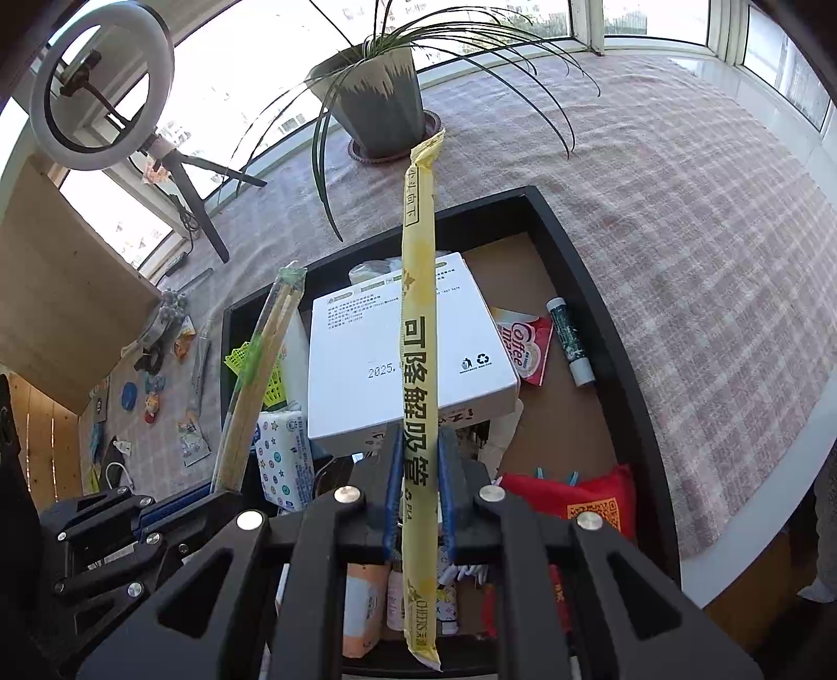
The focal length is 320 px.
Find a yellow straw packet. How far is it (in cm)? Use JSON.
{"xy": [418, 325], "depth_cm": 11.6}
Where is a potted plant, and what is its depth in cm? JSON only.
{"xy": [377, 99], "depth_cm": 27.4}
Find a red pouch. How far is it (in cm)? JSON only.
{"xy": [581, 502], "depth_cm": 15.2}
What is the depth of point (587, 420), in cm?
21.2
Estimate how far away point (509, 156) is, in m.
0.32
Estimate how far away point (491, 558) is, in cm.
6.4
